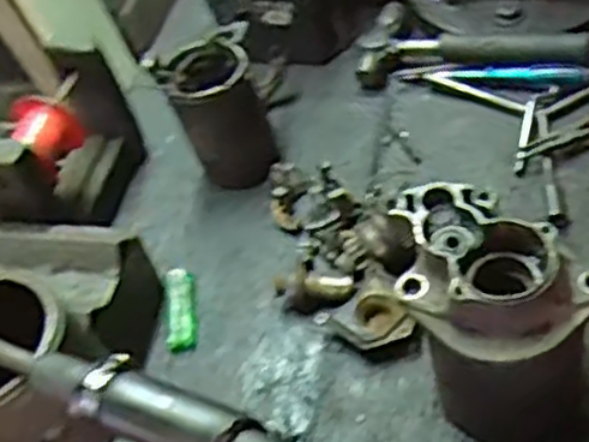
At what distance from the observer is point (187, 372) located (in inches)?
26.44

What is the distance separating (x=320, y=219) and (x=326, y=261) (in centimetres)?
4.8

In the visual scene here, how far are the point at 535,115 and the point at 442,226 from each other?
0.29 meters

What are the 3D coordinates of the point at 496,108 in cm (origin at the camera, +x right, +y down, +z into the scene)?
(19.9, -11.3, 79.4)

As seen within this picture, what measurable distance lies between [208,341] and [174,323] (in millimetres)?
31

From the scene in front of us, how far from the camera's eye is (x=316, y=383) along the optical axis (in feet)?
2.11

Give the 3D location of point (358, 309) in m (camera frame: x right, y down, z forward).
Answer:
(0.052, 0.071, 0.657)

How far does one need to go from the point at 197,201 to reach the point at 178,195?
1.8cm

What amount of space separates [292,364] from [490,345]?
0.22m

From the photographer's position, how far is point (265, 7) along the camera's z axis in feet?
2.89

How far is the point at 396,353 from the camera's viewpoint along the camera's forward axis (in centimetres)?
64.4

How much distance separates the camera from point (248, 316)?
2.326 feet

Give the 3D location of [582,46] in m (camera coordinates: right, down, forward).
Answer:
(0.278, -0.173, 0.767)

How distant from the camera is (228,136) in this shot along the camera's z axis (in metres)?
0.77

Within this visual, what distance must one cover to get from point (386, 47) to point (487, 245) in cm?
38.8

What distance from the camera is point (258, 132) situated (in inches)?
31.33

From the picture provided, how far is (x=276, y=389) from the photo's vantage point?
0.65 meters

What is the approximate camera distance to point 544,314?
489mm
